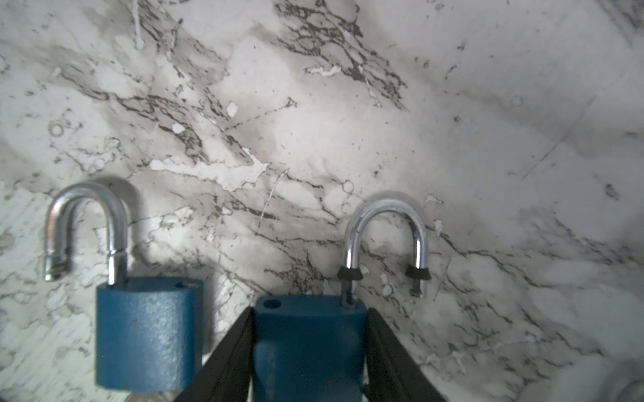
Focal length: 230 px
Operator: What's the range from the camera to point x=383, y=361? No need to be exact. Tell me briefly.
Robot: It's 69 mm away.
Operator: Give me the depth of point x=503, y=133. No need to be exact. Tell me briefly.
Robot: About 106 mm.
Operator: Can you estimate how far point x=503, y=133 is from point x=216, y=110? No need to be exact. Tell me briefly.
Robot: About 132 mm.
